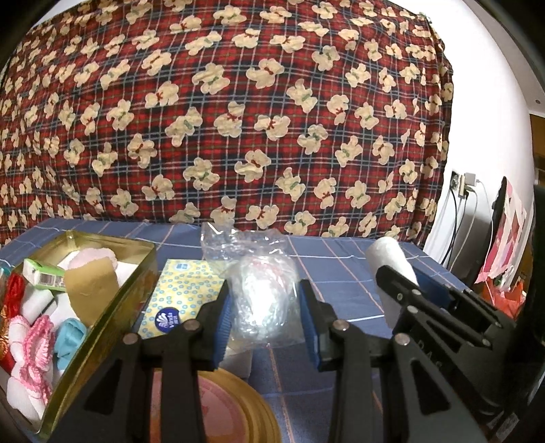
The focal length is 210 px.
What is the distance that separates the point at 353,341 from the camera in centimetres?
6.4

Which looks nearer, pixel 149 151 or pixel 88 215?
pixel 149 151

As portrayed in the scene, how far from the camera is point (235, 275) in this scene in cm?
11.2

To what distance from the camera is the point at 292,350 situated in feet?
0.626

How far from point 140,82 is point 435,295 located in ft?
1.850

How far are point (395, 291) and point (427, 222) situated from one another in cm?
60.0

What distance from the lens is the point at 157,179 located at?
15.37 inches

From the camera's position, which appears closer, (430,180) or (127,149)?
(127,149)

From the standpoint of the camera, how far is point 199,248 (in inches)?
14.63

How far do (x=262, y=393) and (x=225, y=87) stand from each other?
475 mm

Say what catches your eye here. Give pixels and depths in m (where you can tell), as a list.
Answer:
- open gold tin (112, 317): 0.139 m
- yellow-blue tissue pack (184, 290): 0.178 m
- round gold lid (245, 409): 0.087 m
- blue checked tablecloth (341, 273): 0.361 m
- crumpled clear plastic bag (259, 269)

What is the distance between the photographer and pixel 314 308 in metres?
0.091

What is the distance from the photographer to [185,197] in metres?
0.424

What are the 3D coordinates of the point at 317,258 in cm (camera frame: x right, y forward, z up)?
(10.2, 40.9, -5.0)

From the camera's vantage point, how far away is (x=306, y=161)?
0.448m

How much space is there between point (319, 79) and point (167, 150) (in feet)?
1.213

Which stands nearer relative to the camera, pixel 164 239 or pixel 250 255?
pixel 250 255

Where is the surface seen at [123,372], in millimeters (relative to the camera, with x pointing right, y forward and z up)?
(-46, 44, -45)
